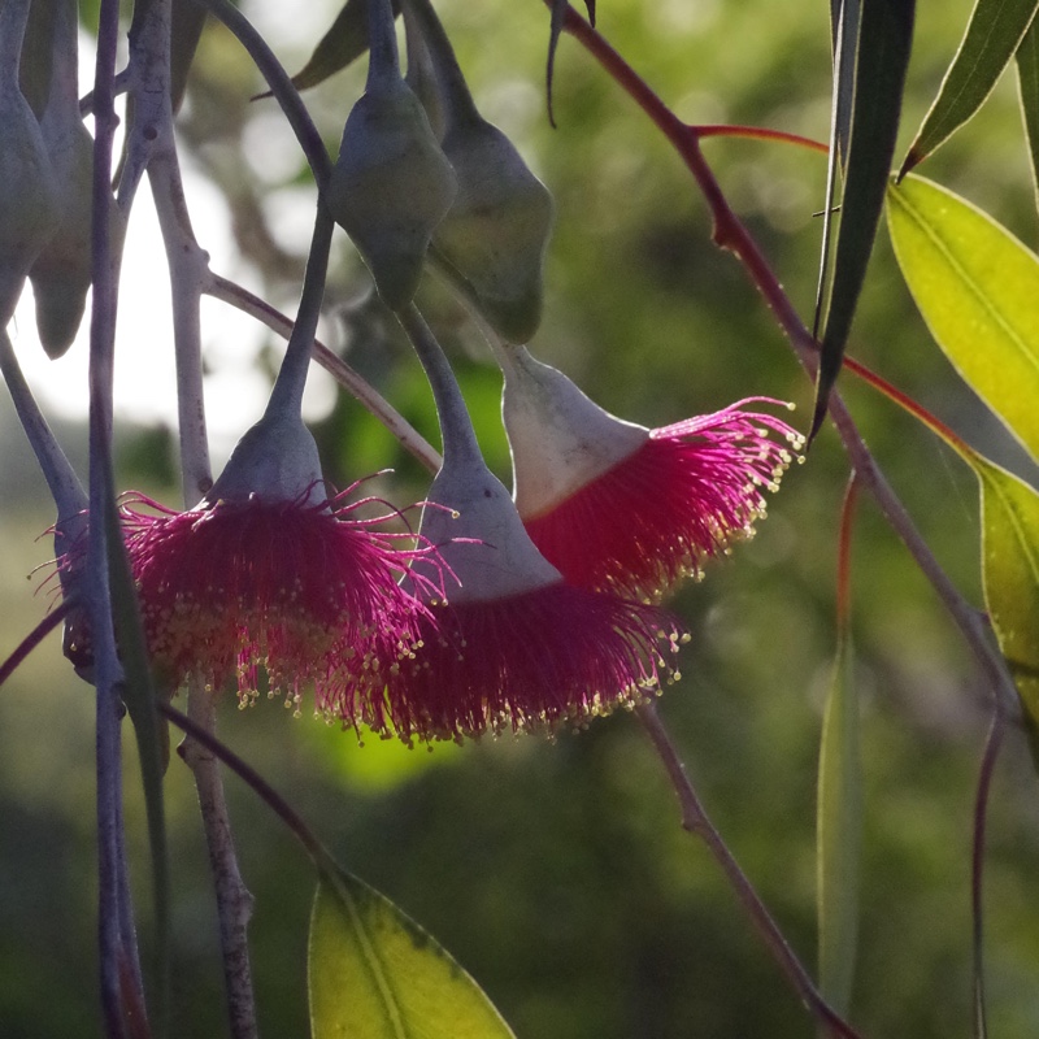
<question>Please tell me the depth of the sunlit leaf located at (839, 834) as seen from the camera. In meters, please.</question>
<answer>0.331 meters.</answer>
<question>What depth does the camera see the grey-green gum nut located at (65, 250) at, in meters?</question>
<answer>0.262 meters.</answer>
<question>How far away from the viewer does the woody gum nut cap located at (391, 186) sit, in meters?</question>
<answer>0.241 meters.</answer>
<question>Depth to the thin twig located at (333, 369), please. In meters, please.</question>
<answer>0.294 meters.</answer>
<question>Of the surface at (107, 518) and the surface at (157, 130), which sits deeper in the scene?</question>
<answer>The surface at (157, 130).</answer>
<question>Camera-to-surface at (8, 212) range, in meters?</question>
<answer>0.242 meters.</answer>
